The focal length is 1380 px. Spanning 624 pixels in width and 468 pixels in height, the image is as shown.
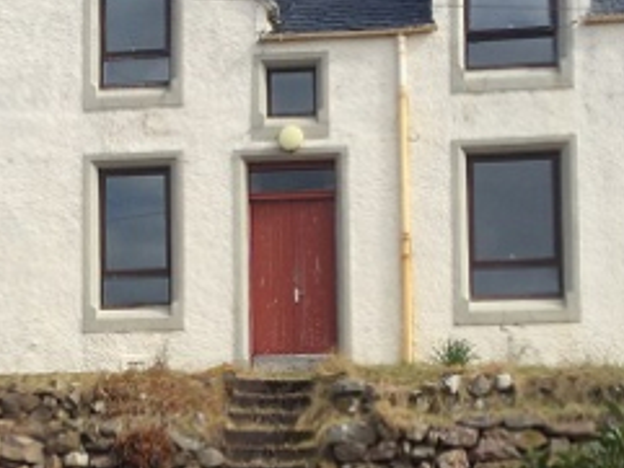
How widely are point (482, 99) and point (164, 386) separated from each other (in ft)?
17.6

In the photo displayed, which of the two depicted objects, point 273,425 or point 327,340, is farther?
point 327,340

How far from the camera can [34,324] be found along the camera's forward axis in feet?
52.8

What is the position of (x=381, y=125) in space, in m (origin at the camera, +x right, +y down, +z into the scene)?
(0.79, -1.26, 16.44)

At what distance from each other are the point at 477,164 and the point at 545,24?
5.94 ft

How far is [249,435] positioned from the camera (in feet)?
44.3

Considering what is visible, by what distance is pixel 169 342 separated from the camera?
634 inches

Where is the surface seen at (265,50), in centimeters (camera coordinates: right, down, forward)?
(-56, -217, 1647)

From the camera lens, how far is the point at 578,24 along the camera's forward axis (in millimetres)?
16554

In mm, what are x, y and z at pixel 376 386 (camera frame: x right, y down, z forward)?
(617, 1487, 13654)

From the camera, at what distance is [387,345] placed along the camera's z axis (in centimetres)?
1617

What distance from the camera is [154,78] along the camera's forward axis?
1661 centimetres

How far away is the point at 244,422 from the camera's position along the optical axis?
1378 cm

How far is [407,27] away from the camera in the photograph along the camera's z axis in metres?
16.5

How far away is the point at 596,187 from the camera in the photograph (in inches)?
644

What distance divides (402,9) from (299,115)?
185 centimetres

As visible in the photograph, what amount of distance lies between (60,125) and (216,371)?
374 cm

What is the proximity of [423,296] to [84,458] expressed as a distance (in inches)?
196

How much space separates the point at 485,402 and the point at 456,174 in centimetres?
356
